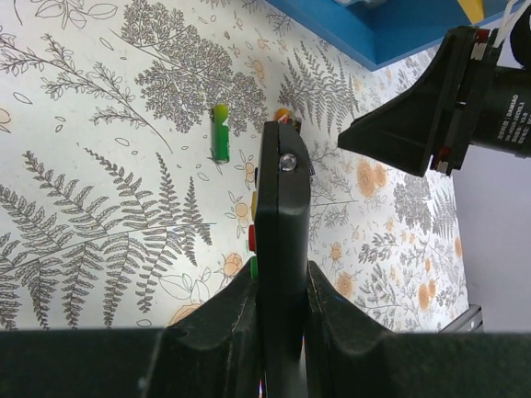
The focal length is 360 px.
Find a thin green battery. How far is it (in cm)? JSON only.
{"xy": [222, 109], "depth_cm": 26.6}
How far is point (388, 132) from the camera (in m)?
0.281
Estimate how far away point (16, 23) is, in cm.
17.9
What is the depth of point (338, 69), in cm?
42.1
